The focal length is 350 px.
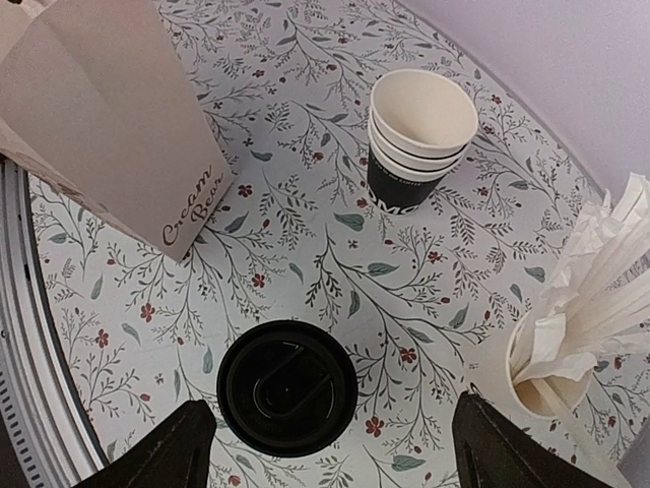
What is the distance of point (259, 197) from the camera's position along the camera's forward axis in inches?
14.66

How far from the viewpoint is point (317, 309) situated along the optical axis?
12.95 inches

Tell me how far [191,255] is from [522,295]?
36.2 centimetres

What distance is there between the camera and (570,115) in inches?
16.05

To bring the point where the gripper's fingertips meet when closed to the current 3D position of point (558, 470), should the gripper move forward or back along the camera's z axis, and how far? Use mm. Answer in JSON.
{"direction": "back", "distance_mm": 44}

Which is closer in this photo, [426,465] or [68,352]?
[426,465]

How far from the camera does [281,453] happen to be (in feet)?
0.59

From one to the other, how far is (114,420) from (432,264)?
1.211 ft

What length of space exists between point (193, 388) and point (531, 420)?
1.138 ft

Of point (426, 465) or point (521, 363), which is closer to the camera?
point (521, 363)

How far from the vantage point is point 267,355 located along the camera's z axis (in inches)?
7.76

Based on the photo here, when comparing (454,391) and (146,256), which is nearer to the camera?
(454,391)

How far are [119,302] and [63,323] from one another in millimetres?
83

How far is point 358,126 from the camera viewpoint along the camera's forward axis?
416mm

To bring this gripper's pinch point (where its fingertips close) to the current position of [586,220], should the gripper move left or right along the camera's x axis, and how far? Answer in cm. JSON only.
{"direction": "right", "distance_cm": 12.4}

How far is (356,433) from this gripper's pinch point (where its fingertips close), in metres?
0.23

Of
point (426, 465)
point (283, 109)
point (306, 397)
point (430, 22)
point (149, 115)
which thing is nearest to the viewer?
point (306, 397)

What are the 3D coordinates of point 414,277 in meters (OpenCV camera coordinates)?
(0.090, 0.036, 0.345)

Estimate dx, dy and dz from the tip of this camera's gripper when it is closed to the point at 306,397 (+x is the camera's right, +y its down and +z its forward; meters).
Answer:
(-0.013, 0.037, 0.092)

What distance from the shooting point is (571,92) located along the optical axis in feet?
1.26

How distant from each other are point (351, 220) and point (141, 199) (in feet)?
0.69

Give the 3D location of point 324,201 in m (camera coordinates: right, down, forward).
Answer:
(-0.002, -0.043, 0.373)

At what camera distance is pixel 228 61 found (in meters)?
0.46

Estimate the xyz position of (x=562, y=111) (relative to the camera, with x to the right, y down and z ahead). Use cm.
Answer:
(35.9, -19.8, 41.7)

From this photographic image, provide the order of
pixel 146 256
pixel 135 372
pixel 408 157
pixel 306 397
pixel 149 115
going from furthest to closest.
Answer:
pixel 146 256, pixel 135 372, pixel 408 157, pixel 149 115, pixel 306 397

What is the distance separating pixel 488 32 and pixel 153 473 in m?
0.64

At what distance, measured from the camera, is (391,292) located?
0.34 meters
